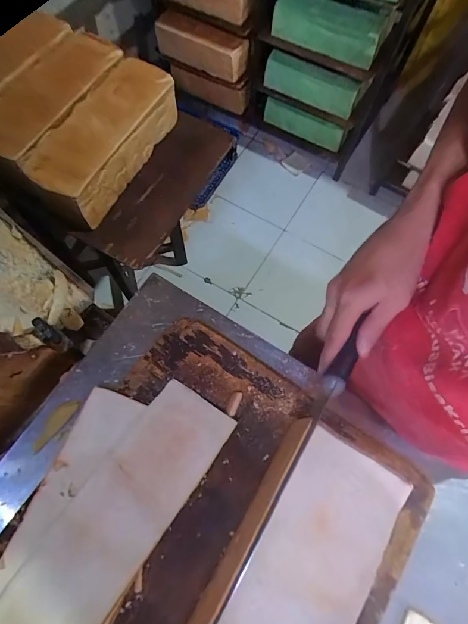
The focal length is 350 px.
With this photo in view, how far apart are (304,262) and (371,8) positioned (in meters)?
0.900

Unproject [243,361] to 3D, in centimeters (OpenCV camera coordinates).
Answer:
(1.4, 7.4, 53.3)

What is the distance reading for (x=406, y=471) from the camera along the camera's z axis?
0.477 m

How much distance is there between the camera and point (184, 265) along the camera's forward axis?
1.550 metres

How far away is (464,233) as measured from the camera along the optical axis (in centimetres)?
27.8

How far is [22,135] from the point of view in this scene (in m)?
0.911

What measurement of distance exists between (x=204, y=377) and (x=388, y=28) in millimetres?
1444

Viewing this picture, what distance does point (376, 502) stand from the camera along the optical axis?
362 millimetres

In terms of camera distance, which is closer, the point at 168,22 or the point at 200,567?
the point at 200,567

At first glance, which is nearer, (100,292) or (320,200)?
(100,292)

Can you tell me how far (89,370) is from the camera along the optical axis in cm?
52.9

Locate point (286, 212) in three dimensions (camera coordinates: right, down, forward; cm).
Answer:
(25.7, -48.8, 172.7)

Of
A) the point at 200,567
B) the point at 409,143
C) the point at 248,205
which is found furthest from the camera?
the point at 248,205

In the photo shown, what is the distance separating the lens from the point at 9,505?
0.469 meters

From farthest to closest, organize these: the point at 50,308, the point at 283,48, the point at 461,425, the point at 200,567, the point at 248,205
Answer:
the point at 248,205
the point at 283,48
the point at 50,308
the point at 200,567
the point at 461,425

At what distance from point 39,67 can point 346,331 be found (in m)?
1.001

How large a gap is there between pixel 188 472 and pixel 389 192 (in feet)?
5.319

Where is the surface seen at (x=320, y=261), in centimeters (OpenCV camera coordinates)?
(38.0, -22.3, 154.9)

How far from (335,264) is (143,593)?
134.1 cm

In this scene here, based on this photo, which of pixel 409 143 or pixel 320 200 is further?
pixel 320 200

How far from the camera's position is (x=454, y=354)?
31.3 cm

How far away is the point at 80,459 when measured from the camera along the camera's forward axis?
0.474 m

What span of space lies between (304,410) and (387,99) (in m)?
1.981
